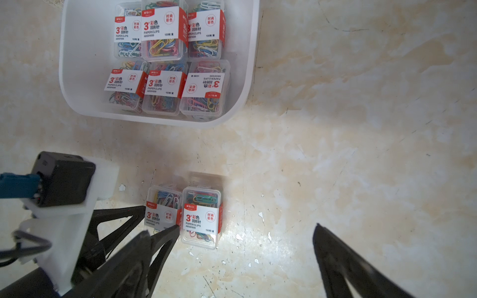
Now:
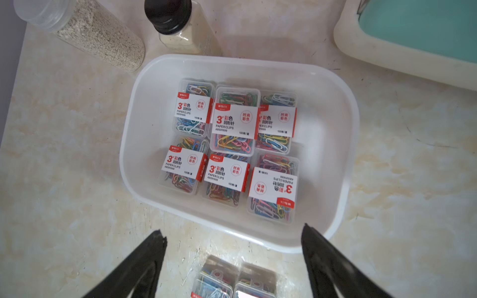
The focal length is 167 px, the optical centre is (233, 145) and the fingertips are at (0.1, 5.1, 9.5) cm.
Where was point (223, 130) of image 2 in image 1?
[150, 35]
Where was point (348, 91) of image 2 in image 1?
out of view
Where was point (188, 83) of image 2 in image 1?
[125, 8]
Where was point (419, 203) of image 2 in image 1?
[338, 87]
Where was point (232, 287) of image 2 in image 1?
[182, 191]
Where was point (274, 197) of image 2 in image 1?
[203, 92]
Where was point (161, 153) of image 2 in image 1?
[104, 78]
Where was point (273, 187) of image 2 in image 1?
[202, 85]
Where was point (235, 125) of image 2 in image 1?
[160, 28]
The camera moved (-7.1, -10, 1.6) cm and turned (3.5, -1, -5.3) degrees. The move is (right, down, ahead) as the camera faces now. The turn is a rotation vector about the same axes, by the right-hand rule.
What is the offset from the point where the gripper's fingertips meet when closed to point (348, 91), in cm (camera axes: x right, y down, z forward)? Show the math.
Same point in image 1: out of view, so can't triangulate
Depth by eye: about 15.1 cm
Right of the camera: about 10.4 cm
Down from the camera: about -4.6 cm
Offset = (right, down, depth) - fingertips = (10.4, -4.6, 15.1) - (0.1, 5.1, 9.5) = (10.3, -9.7, 5.6) cm
Between the fingers? no
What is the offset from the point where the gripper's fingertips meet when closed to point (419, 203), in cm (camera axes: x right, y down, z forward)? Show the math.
Same point in image 1: (338, 87)
Lens distortion: small, but non-square pixels can throw off triangulation
Depth by eye: about 18.3 cm
Right of the camera: about 20.4 cm
Down from the camera: about 6.0 cm
Offset = (right, down, depth) - fingertips = (20.4, 6.0, 18.3) - (0.1, 5.1, 9.5) = (20.3, 0.9, 8.8) cm
Between the fingers? no
